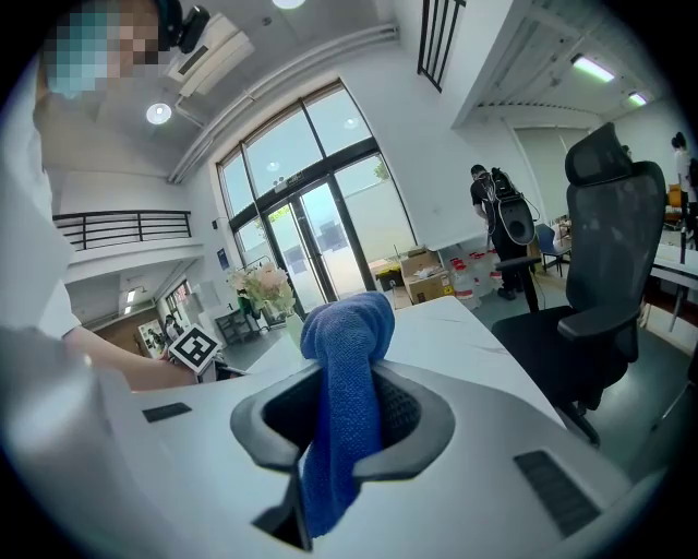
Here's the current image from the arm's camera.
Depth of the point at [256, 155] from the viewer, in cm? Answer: 290.5 centimeters.
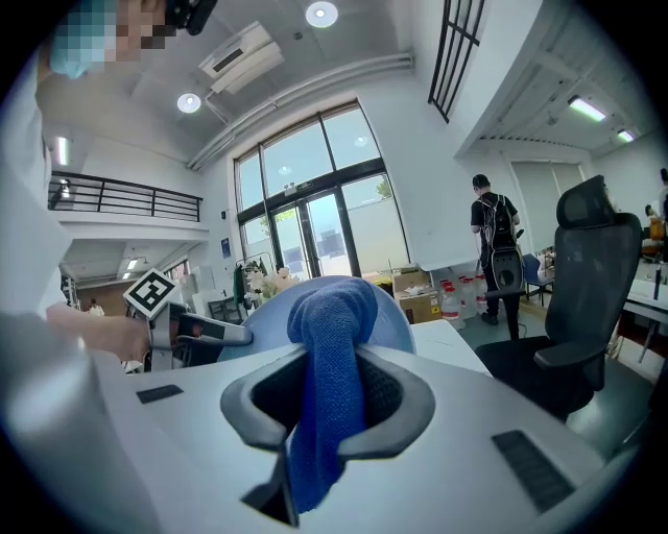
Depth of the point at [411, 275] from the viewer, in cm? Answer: 201.6 centimeters.
